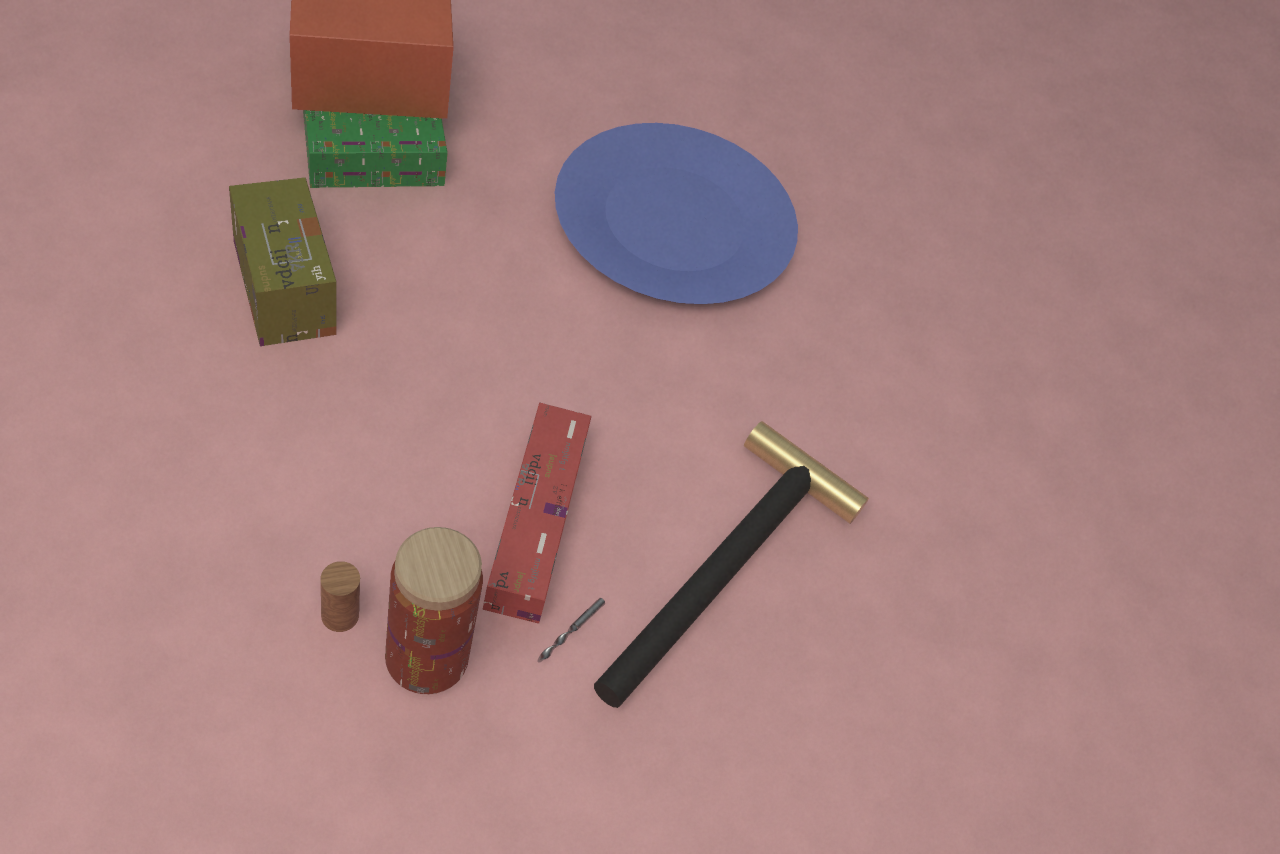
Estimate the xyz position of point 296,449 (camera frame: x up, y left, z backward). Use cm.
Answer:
(-1.8, 27.1, -105.4)

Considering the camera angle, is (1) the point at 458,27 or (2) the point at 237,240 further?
(1) the point at 458,27

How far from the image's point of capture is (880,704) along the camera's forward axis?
3.343ft

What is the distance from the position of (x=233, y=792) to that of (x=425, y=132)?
2.022 ft

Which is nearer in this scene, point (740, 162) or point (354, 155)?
point (354, 155)

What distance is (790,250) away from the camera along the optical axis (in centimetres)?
126.1

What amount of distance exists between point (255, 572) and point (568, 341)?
34.0cm

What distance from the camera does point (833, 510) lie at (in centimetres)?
110.4

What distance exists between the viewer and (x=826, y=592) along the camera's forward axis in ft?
3.50

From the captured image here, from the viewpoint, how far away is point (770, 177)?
1.31 meters

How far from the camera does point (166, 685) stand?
0.93 meters

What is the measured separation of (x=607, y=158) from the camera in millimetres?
1295

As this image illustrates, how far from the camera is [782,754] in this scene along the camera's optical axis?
980mm

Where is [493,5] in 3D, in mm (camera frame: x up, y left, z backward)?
(447, 155, -1415)

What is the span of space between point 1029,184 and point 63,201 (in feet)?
3.10

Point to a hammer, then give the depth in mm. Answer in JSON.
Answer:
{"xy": [731, 555], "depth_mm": 1042}

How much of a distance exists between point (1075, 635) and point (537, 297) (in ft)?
1.77

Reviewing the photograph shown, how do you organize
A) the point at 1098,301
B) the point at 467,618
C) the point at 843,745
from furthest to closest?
the point at 1098,301 > the point at 843,745 > the point at 467,618
